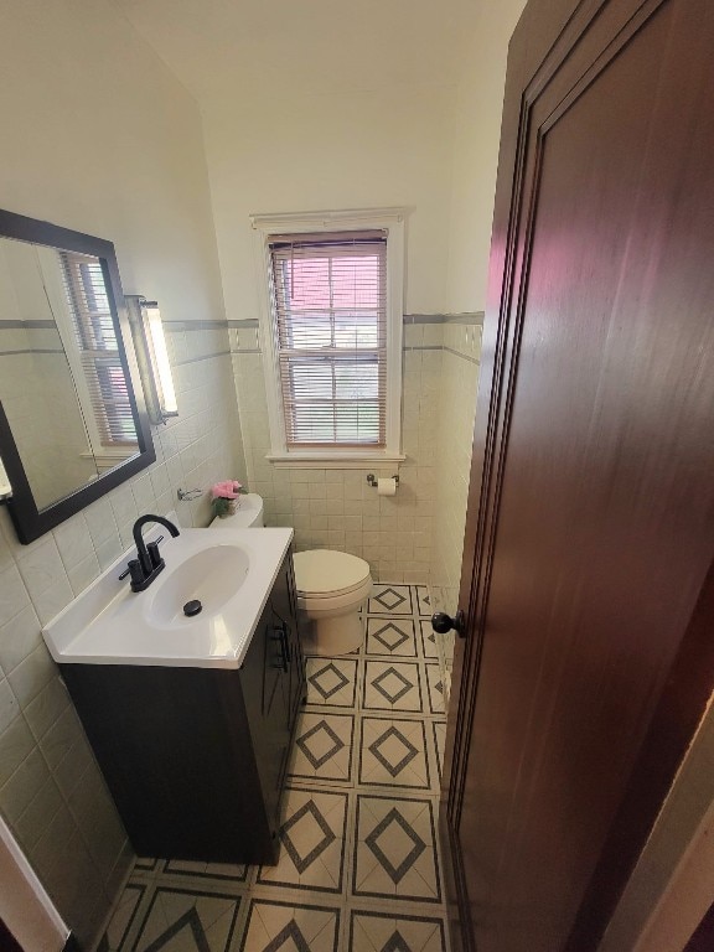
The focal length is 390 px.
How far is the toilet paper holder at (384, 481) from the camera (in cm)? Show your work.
Edges: (367, 482), (399, 483)
Actual span ≈ 18.8 cm
Span in the image = sqrt((399 - 367)^2 + (483 - 482)^2) = 32 px
Depth = focal length * actual span / span in the image = 390 * 18.8 / 32 = 229.1 cm
